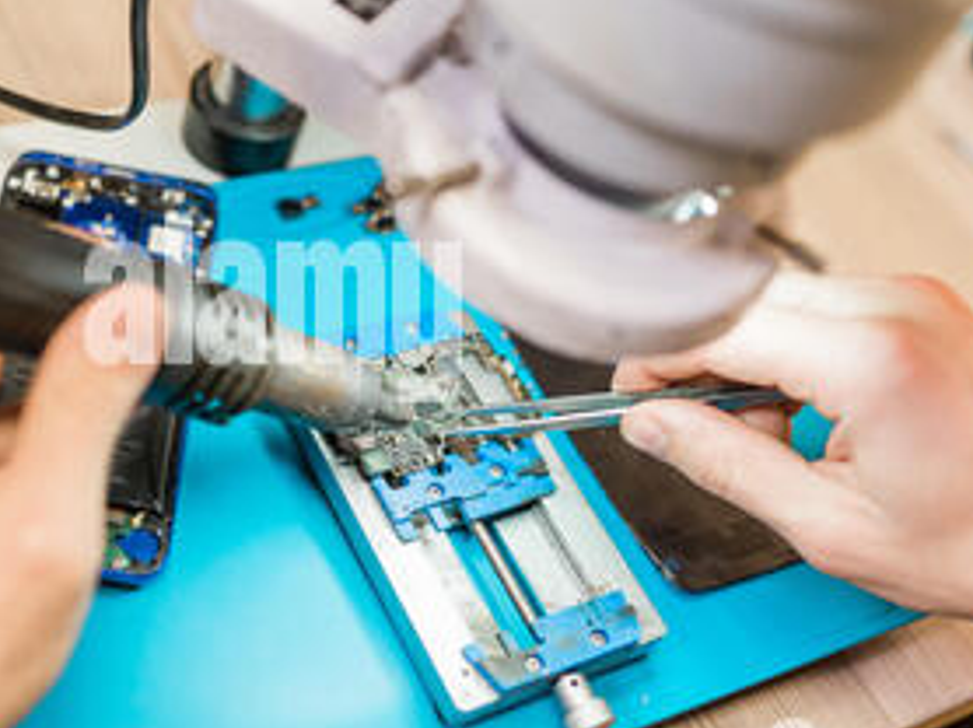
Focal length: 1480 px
Query: The disassembled smartphone at <148, 428> is less than 90 centimeters from camera, true? (Y/N)
Result: Y
Query: Report the point-to-point distance between the disassembled smartphone at <148, 428> and the blue silicone mat at <320, 645>. Answer in centimetres. Tell me briefly.
Result: About 8.6 centimeters apart.
Query: ok so point <918, 138> and point <215, 621>, which one is further away from the camera in this shot
Tell me briefly.
Result: Point <918, 138>, I'd say.
Query: Distance to the blue silicone mat at <320, 645> exceeds distance to point <785, 61> by how much (centimetres)? Answer in a sentence.
Result: The blue silicone mat at <320, 645> is 16.4 centimeters farther back.
Query: Tell me the distance from the viewpoint to point <414, 568>. Answer in centimetres. Answer in a sentence.
Result: I'd say 46.4 centimeters.
